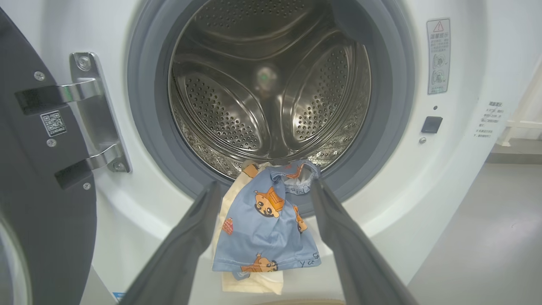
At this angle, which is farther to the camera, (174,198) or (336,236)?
(174,198)

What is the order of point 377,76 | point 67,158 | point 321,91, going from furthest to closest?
point 321,91, point 377,76, point 67,158

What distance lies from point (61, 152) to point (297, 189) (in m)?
0.295

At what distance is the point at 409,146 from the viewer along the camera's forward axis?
28.7 cm

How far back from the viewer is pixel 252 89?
59.1 centimetres

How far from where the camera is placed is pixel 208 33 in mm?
523

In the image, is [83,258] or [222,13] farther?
[222,13]

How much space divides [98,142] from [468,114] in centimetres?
45.5

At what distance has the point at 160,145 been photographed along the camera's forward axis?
261 mm

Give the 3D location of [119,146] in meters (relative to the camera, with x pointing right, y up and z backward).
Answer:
(-0.185, 0.007, -0.253)

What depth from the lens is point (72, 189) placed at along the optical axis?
0.661ft

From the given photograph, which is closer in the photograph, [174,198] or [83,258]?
[83,258]

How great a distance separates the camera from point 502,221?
77.0 centimetres

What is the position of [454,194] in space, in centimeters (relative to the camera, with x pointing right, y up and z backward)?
(28.0, -6.3, -30.7)

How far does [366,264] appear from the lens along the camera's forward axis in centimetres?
5.9

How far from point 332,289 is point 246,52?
58.2 cm

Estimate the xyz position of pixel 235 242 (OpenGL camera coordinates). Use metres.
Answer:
(-0.050, -0.124, -0.283)

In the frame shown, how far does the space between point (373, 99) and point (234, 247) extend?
11.06 inches

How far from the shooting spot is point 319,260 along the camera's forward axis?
30.8 centimetres

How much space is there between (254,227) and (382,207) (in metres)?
0.205

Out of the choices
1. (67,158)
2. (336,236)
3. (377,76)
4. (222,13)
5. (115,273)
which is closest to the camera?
(336,236)

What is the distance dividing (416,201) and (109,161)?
419 millimetres

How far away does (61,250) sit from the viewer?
0.193m
